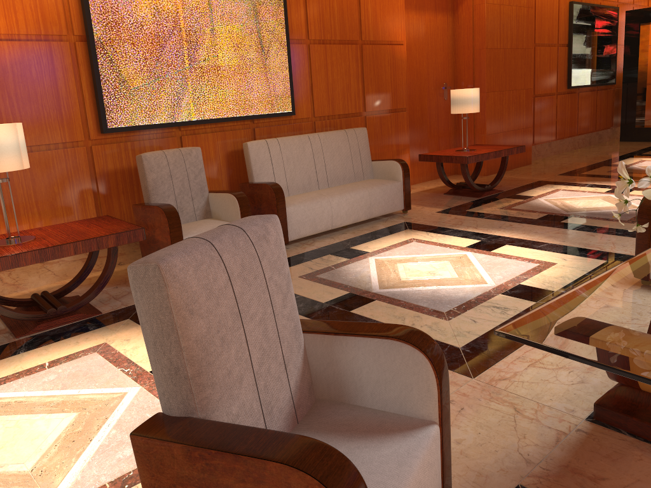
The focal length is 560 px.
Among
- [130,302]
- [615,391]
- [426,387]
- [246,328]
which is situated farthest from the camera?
[130,302]

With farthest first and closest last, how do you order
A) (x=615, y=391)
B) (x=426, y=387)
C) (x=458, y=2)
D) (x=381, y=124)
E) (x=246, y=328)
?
(x=458, y=2)
(x=381, y=124)
(x=615, y=391)
(x=426, y=387)
(x=246, y=328)

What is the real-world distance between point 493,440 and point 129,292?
2893 mm

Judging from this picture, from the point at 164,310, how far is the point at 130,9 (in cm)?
395

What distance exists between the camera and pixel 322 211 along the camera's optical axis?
5.22m

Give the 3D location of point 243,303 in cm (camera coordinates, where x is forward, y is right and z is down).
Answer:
(148, -22, 22)

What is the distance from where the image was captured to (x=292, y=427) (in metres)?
1.63

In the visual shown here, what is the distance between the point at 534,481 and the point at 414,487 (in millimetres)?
685

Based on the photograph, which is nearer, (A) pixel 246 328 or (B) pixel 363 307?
(A) pixel 246 328

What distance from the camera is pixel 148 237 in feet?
14.2

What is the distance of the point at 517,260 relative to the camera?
13.9ft

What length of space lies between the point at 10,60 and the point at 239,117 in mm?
1955

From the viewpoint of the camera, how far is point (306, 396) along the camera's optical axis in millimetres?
1723

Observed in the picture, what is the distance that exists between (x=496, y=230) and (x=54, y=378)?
3.78 m

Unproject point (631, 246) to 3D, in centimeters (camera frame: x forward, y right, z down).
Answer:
(439, 238, 19)

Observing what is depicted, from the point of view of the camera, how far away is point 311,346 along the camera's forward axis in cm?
178

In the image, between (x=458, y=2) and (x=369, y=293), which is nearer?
(x=369, y=293)

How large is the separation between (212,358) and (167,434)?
0.20 m

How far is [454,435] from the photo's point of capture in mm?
2162

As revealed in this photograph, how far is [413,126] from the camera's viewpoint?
7773 mm

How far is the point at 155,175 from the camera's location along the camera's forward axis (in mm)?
4422

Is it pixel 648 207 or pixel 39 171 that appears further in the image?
pixel 39 171

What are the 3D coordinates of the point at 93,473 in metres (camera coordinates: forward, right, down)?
(2.08, -0.86, 0.93)
